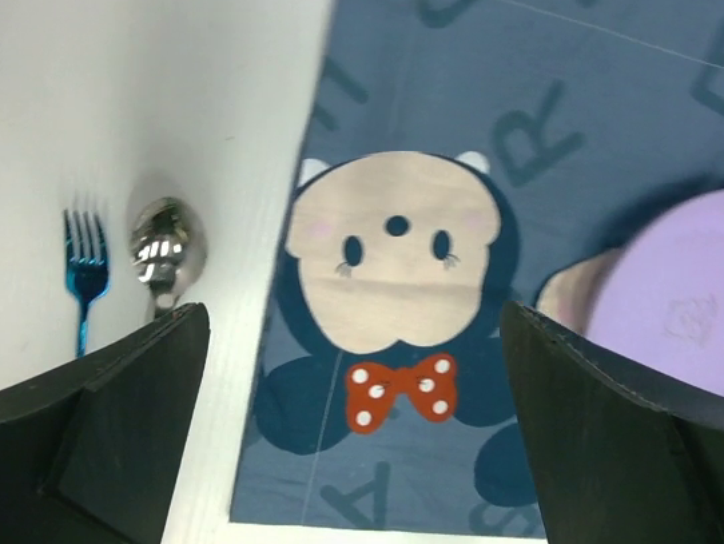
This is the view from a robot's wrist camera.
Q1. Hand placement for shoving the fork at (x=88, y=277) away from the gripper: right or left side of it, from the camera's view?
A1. right

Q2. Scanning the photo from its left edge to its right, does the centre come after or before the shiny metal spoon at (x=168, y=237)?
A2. after

